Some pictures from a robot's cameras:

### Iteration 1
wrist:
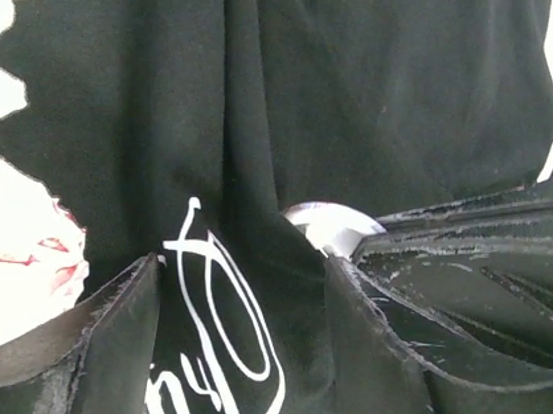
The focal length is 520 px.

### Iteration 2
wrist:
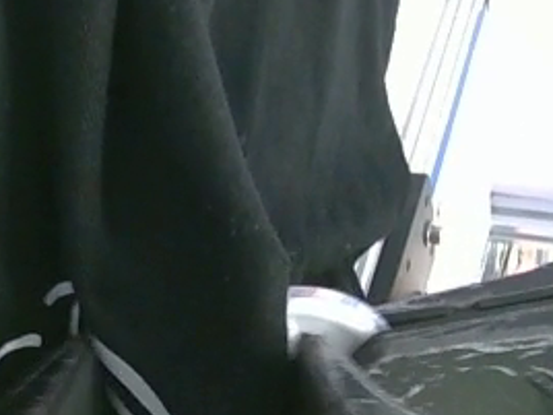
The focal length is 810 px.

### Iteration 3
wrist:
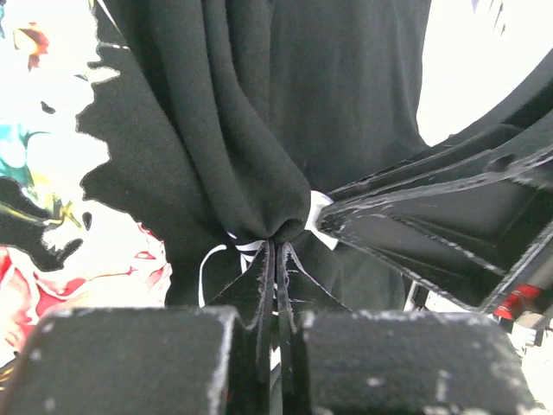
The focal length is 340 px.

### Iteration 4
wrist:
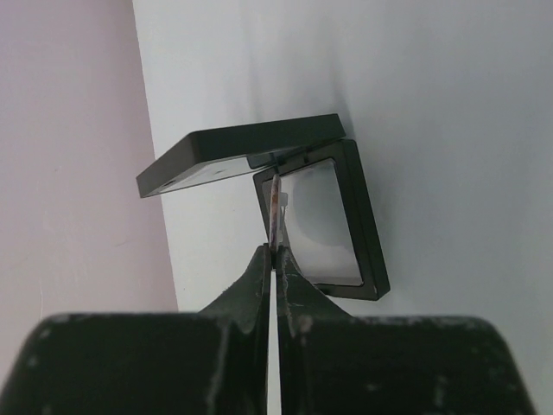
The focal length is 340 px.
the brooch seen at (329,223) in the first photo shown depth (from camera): 148 mm.
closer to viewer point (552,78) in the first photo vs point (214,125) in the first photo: Point (214,125) in the first photo.
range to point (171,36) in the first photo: 137 mm.
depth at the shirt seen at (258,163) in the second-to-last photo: 141 mm.
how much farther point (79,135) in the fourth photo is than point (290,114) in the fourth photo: 165 mm.
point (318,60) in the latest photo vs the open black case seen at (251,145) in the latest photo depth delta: 36 mm.
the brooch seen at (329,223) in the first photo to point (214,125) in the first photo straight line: 43 mm.
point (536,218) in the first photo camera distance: 129 mm.
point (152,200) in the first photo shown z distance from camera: 144 mm.
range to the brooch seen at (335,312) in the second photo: 148 mm.
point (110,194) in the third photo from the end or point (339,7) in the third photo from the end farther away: Point (339,7) in the third photo from the end.
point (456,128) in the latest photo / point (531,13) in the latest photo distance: 34 mm.
